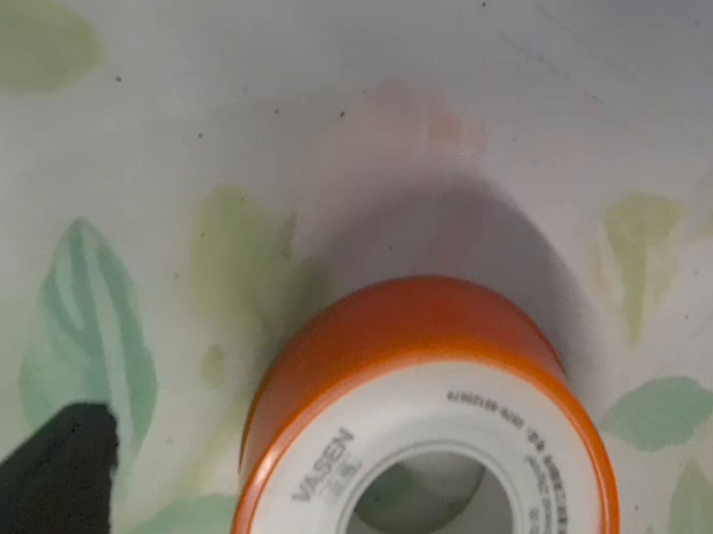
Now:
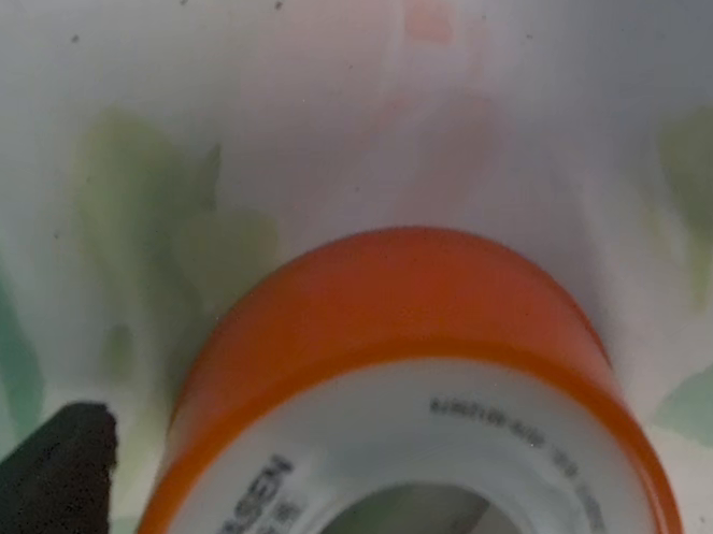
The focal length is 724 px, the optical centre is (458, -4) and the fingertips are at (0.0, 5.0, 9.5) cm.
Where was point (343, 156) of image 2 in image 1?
[382, 222]
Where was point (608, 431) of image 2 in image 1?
[570, 422]
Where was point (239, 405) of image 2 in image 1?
[315, 393]
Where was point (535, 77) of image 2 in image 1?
[518, 169]
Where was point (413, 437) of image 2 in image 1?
[434, 418]
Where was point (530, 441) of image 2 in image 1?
[514, 423]
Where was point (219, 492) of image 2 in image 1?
[303, 454]
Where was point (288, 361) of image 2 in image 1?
[351, 362]
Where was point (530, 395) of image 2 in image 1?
[516, 391]
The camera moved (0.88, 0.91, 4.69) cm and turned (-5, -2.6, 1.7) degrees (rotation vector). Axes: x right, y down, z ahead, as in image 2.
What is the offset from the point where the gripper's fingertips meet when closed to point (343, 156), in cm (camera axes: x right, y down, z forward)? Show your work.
In image 1: (382, 222)
Lens distortion: small
Without the rotation = (382, 222) rotated by (5, 2.6, -1.7) degrees = (422, 155)
Parallax in x = 422 - 343 = 79 px
Pixels from centre = 422 - 458 = -36 px
Depth = (focal length * move right - pixels from centre * move ahead) / parallax = (724 * 0.88 - (-36) * 4.69) / 79 = (637.12 - (-168.84)) / 79 = 805.96 / 79 = 10.2 cm
Right of the camera ~ -1.6 cm
Down from the camera ~ 2.1 cm
From the fingertips = (right, down, depth) - fingertips = (-1.6, 2.1, 10.2) - (0.0, 5.0, 9.5) = (-1.6, -2.9, 0.7) cm
Between the fingers? no
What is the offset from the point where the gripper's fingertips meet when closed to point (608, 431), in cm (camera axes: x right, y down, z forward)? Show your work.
In image 1: (570, 422)
Lens distortion: small, but non-square pixels can throw off triangulation
Depth by eye ~ 9.1 cm
Right of the camera ~ 1.9 cm
Down from the camera ~ 5.1 cm
From the fingertips = (right, down, depth) - fingertips = (1.9, 5.1, 9.1) - (0.0, 5.0, 9.5) = (1.9, 0.1, -0.4) cm
Between the fingers? yes
